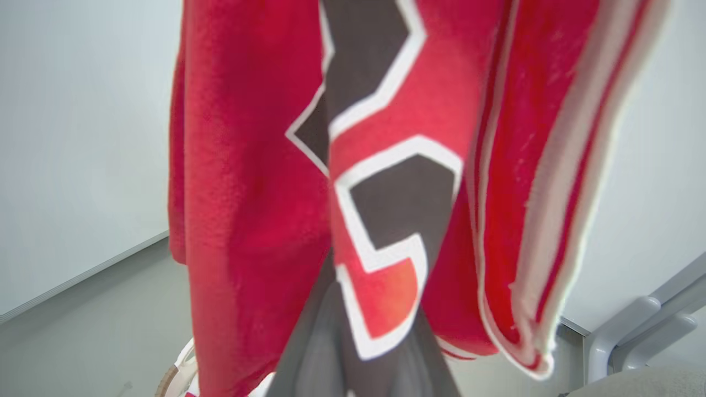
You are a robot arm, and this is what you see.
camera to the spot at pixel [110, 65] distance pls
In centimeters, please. 40.7 centimetres
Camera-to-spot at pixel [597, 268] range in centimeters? 56.2 centimetres
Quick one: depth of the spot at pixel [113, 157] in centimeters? 46.8 centimetres
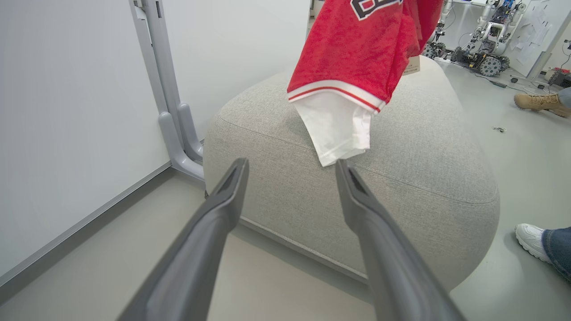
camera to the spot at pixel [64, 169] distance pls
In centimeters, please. 45.4 centimetres
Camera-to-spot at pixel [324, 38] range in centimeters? 29.6 centimetres
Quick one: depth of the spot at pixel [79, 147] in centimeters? 47.1 centimetres
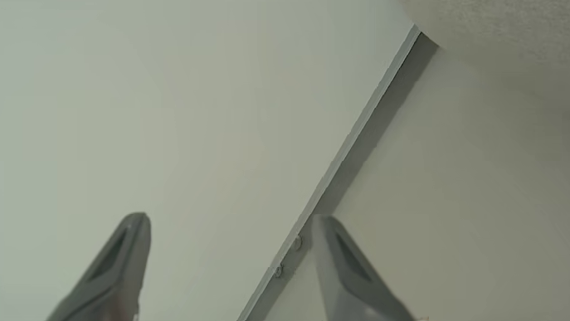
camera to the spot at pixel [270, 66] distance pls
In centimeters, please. 75.8 centimetres
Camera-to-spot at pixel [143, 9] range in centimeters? 66.1 centimetres
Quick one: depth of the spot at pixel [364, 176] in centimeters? 90.3 centimetres
